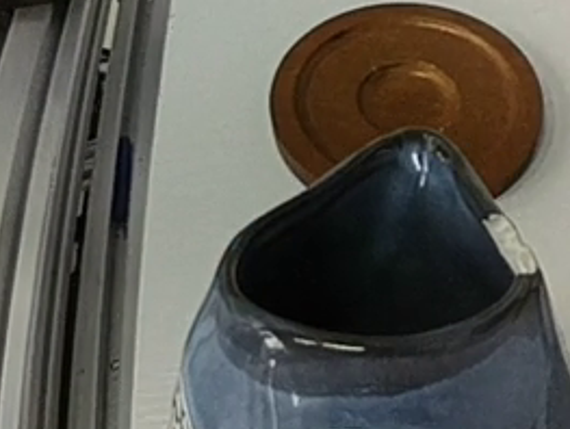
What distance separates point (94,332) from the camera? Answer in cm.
25.8 centimeters.
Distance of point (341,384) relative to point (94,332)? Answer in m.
Roughly 0.181 meters.
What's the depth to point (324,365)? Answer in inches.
3.7 inches from the camera.
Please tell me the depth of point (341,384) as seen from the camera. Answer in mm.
The depth is 94 millimeters.
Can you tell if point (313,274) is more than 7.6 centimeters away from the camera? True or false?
true
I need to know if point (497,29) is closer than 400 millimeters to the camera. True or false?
true
